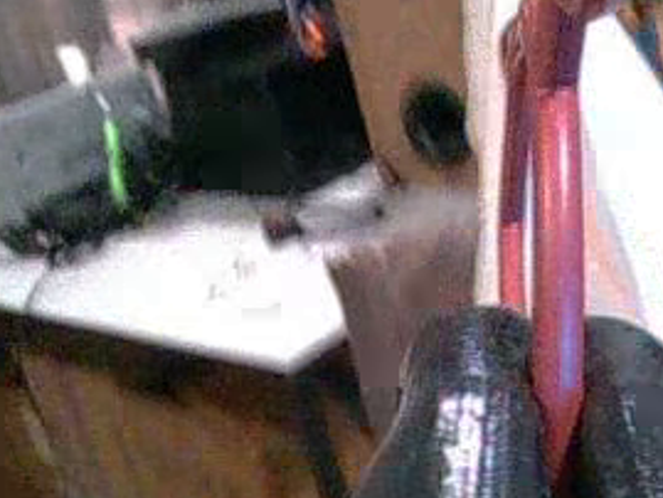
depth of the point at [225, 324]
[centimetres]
100 cm.
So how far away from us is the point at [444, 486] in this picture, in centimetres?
7 cm.
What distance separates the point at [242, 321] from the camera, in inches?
39 in.
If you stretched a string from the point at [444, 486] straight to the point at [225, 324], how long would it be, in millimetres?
939 mm.
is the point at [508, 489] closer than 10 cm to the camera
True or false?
True.
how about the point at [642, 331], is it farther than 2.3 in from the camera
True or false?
True.
